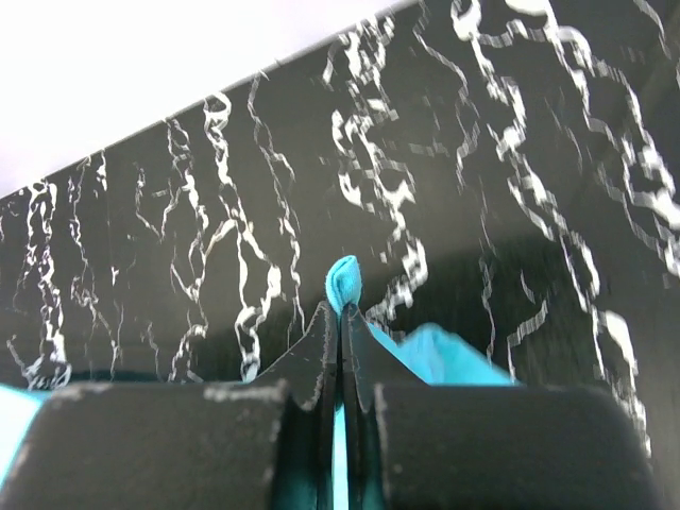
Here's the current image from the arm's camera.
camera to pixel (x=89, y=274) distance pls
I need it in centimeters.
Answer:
About 37.3 centimeters.
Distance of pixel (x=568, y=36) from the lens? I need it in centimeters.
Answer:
About 27.9 centimeters.
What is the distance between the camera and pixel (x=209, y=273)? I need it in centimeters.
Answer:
About 33.2 centimeters.
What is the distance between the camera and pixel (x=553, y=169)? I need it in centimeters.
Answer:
About 26.5 centimeters.
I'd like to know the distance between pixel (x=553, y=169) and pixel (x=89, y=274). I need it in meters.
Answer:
About 0.387 meters.
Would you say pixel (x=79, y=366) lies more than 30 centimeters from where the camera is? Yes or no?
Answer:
Yes.
